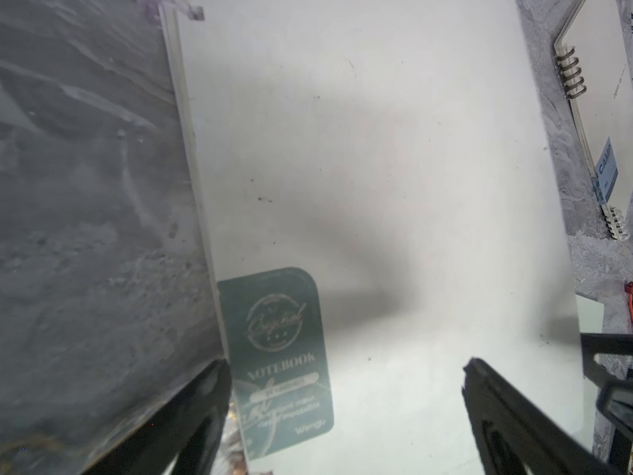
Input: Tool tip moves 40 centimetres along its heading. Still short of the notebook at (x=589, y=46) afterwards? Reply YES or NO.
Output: NO.
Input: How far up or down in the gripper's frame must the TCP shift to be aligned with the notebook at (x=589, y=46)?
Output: Move the gripper 12.0 centimetres up.
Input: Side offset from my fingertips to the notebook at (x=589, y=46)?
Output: About 26.2 centimetres to the right, I think.
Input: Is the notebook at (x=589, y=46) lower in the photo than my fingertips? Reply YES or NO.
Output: NO.
